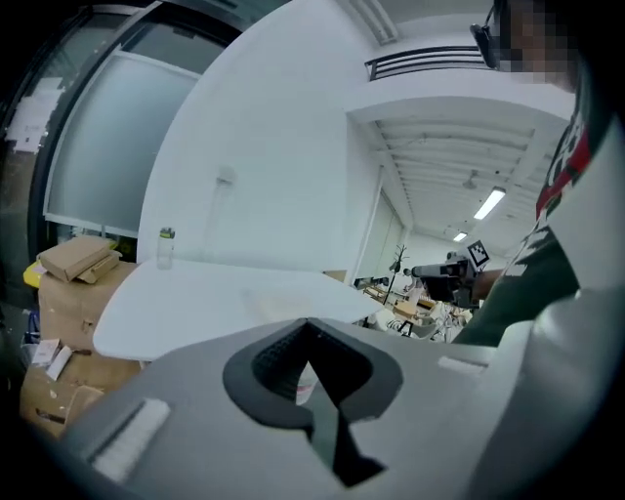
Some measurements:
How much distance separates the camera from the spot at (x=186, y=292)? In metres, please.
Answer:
roughly 0.41 m
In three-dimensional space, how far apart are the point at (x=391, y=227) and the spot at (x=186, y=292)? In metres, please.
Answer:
roughly 4.36 m
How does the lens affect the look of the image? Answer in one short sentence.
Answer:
The wide-angle lens makes straight lines look curved and leaves the corners dark.
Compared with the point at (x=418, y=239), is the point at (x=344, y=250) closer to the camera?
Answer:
yes
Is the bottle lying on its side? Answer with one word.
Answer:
No
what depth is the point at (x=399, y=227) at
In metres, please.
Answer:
roughly 4.60 m
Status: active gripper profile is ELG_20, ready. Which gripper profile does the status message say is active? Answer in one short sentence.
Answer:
The active gripper profile is ELG_20.
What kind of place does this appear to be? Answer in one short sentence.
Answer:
It looks like an indoor workspace with white walls and a cluttered area in the background.
